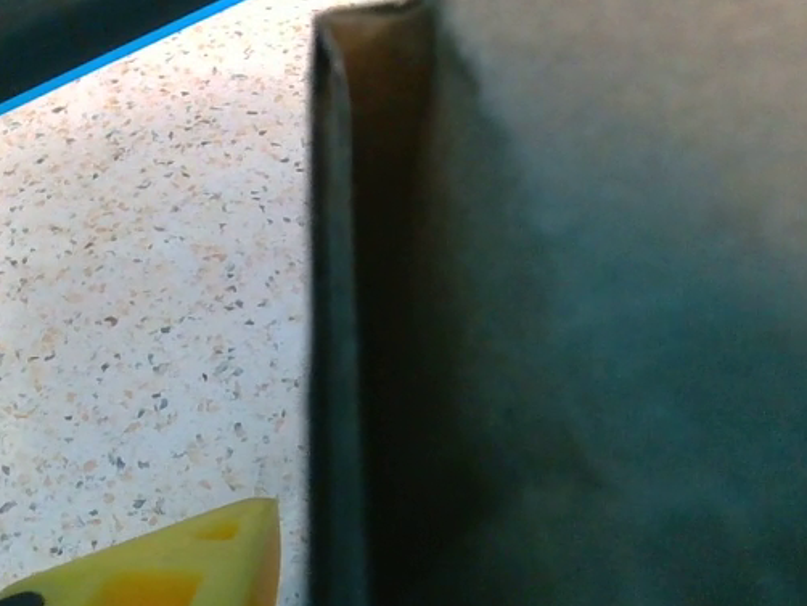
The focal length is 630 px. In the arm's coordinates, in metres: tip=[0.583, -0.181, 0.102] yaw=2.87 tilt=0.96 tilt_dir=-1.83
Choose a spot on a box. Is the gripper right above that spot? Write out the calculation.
Box: at (576, 177)
Where the gripper would land: (340, 574)
Offset right in the image ≈ 0.077 m
Offset up in the image ≈ 0.118 m
Image right, in the arm's axes = (cos(yaw), sin(yaw)) = (cos(2.87), sin(2.87)) = (-0.963, 0.268)
Image up, in the arm's axes = (-sin(yaw), cos(yaw)) = (-0.268, -0.963)
Move = offset right × image right + offset up × image up = 0.077 × (-0.963, 0.268) + 0.118 × (-0.268, -0.963) = (-0.106, -0.093) m
Target = tip + move = (0.583, -0.181) + (-0.106, -0.093) = (0.477, -0.274) m
Distance to move = √((-0.106)² + (-0.093)²) = 0.141 m
Lined up (within 0.02 m)? 0.141 ≥ 0.02, so no
